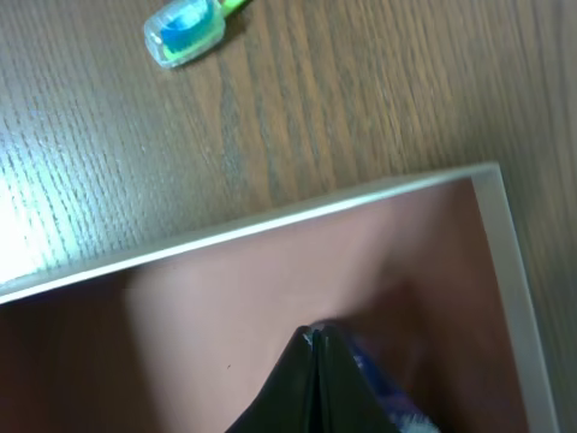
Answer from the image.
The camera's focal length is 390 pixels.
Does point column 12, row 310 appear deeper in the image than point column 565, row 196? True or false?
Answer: false
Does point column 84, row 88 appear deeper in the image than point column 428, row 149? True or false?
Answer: false
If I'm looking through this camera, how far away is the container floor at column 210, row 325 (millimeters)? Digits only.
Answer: 198
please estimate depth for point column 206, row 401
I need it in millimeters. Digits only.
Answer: 199
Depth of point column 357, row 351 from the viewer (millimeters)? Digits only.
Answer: 210
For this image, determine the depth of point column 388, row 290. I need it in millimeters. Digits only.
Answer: 213
